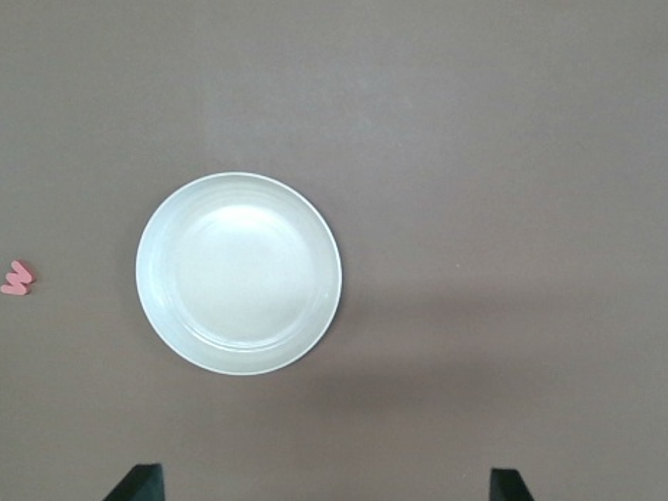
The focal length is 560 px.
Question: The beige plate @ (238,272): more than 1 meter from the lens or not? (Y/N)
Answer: N

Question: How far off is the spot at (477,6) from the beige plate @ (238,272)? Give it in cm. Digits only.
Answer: 34.6

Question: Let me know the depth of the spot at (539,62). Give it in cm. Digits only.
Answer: 53.0

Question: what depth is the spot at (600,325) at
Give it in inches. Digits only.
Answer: 21.7

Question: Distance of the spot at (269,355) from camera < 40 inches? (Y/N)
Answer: Y

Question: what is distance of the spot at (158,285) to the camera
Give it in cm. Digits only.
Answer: 55.9

